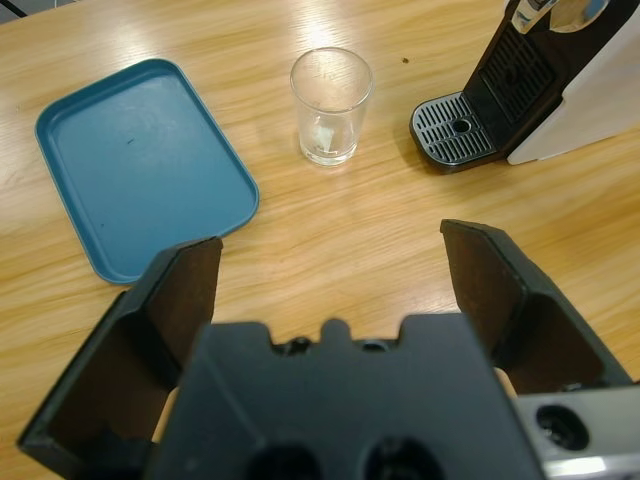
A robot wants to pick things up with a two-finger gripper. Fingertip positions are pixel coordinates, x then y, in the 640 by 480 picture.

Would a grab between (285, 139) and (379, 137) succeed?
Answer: No

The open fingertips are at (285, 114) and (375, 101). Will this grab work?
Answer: Yes

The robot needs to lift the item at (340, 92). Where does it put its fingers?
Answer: [[283, 99], [376, 108]]

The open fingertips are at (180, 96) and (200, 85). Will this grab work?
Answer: Yes

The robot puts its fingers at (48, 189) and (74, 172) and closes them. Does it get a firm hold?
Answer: Yes

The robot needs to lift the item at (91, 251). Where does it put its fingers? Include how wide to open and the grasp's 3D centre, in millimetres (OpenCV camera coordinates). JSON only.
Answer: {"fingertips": [[197, 127], [224, 115]], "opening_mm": 33, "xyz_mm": [-130, -154, 332]}

